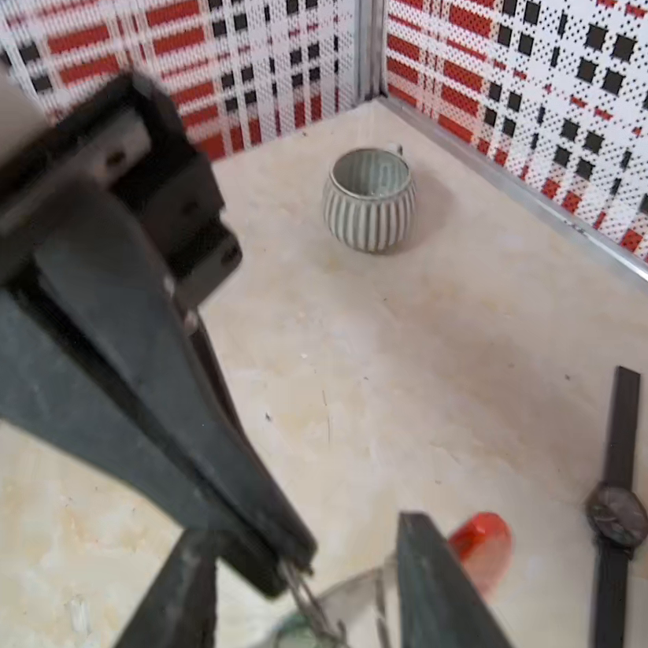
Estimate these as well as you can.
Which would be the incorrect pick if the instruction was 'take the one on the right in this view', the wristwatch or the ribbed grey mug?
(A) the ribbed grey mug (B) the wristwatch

(A) the ribbed grey mug

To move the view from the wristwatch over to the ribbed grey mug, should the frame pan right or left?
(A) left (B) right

(A) left

